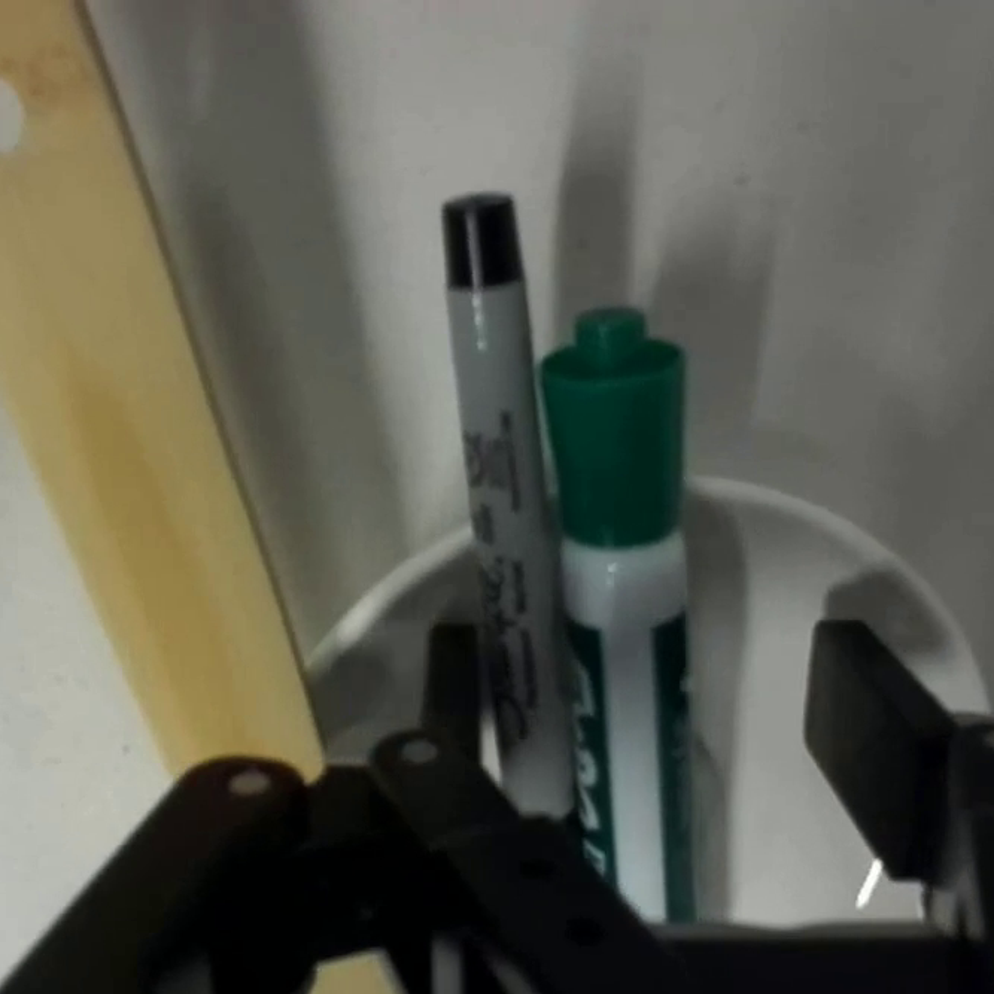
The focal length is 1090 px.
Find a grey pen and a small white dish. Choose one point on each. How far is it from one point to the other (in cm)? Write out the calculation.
Grey pen: at (505, 492), depth ≈ 15.2 cm
Small white dish: at (792, 598), depth ≈ 18.1 cm
Difference across the image ≈ 5.1 cm
Depth difference = 18.1 - 15.2 = 2.9 cm
Distance = sqrt(difference across the image^2 + depth difference^2) = sqrt(5.1^2 + 2.9^2) = 5.9 cm
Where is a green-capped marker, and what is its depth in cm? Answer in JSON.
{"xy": [620, 598], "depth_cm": 15.6}
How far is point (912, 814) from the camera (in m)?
0.133
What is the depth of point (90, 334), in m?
0.126
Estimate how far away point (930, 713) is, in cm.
13.4
